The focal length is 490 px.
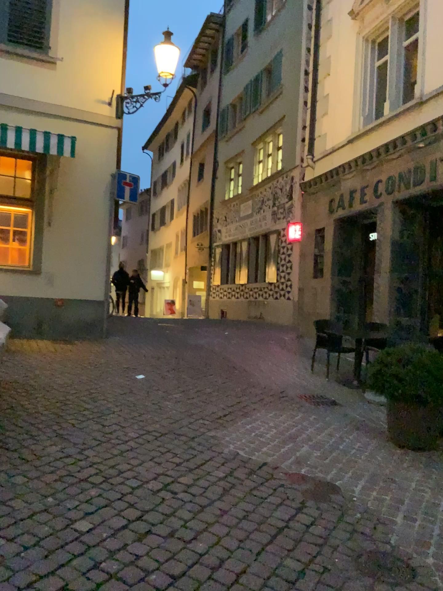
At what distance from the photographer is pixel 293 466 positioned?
363 centimetres

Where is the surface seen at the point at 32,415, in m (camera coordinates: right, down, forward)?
(-1.58, 1.06, 4.10)

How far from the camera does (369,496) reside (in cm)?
324

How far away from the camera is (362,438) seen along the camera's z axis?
4.42 metres

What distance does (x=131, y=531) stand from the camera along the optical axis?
2539 millimetres

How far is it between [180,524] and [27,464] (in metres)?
1.15

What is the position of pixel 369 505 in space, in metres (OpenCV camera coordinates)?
(0.94, 1.38, 3.11)

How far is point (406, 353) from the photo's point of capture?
14.4ft

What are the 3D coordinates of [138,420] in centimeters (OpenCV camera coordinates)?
(-72, 115, 430)

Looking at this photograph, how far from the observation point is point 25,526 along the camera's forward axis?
2.45m

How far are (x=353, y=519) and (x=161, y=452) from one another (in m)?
1.42

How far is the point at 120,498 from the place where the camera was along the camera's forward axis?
9.36ft

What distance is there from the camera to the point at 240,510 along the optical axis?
9.45 feet

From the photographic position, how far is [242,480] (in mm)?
3297
